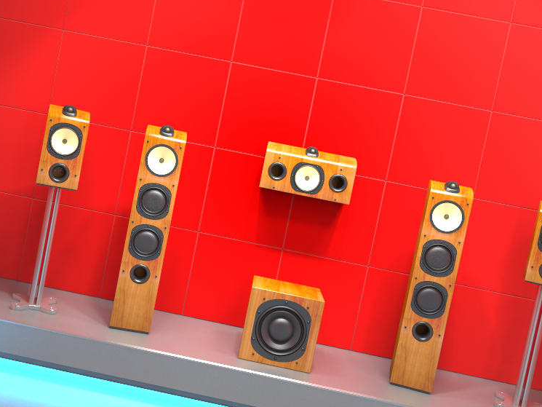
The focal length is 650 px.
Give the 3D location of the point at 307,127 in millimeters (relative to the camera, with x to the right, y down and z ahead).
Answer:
(207, -438, 3712)

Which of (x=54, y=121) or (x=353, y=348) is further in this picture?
(x=353, y=348)

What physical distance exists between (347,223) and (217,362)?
1.17 metres

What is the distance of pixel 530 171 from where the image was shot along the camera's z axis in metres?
3.72

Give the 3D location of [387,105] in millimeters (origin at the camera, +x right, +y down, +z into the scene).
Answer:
(660, -554, 3702)

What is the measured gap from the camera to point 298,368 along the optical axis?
3.15 meters

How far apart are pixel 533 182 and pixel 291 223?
54.4 inches

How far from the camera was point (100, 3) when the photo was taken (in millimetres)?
3677

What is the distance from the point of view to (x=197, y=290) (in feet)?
12.3

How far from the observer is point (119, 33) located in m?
3.69

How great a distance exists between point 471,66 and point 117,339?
2.42 metres

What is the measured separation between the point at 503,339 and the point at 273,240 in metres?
1.42

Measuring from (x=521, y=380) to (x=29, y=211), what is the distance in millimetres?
2825

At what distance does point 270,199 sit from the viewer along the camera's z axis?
373 cm

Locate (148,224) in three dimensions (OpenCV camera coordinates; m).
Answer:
(-0.65, 0.11, 3.41)

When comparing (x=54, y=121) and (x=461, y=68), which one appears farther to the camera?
(x=461, y=68)

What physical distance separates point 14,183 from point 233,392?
1.82 m

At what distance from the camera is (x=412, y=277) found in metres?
3.23

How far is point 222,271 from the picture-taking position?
148 inches

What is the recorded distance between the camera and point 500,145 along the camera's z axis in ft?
12.2

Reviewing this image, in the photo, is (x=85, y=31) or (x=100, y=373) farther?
(x=85, y=31)
